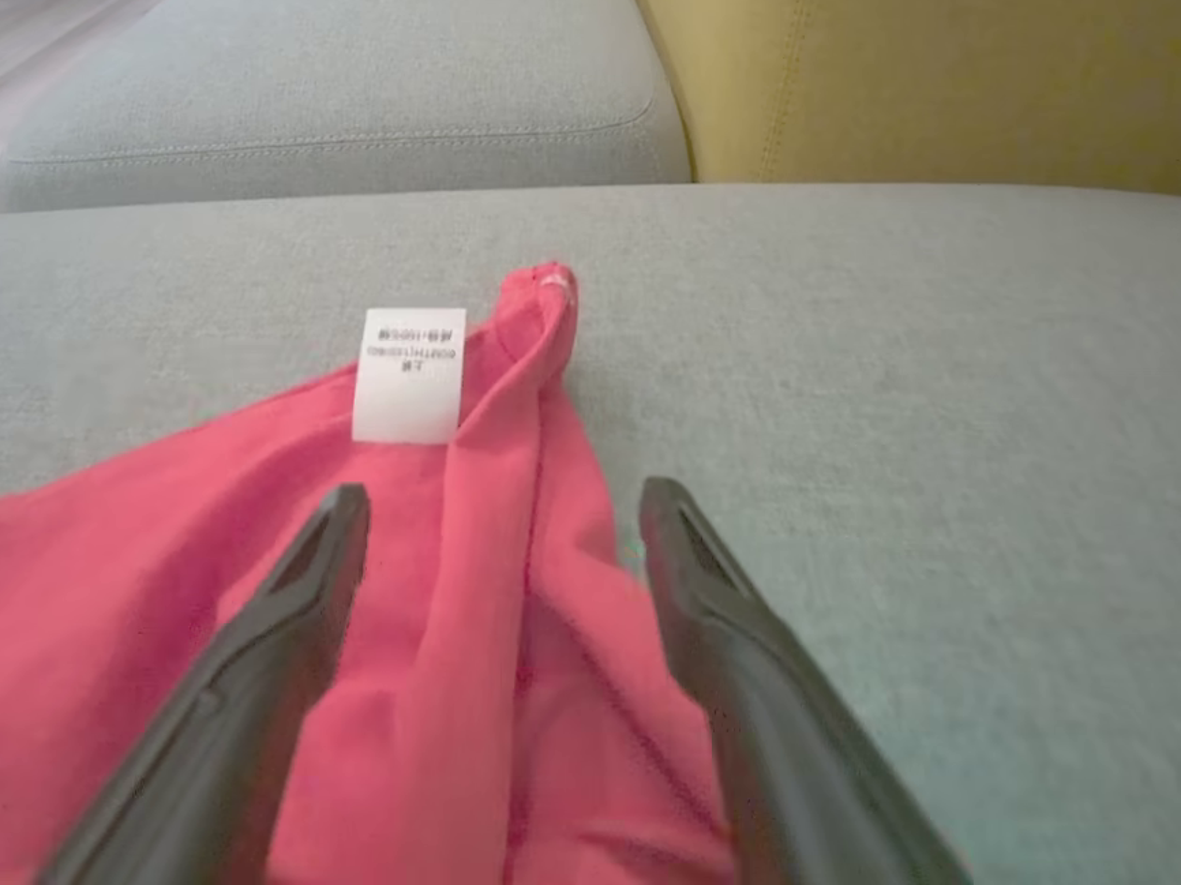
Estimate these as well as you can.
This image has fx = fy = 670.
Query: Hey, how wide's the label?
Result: 25 millimeters
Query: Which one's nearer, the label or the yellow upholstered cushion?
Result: the label
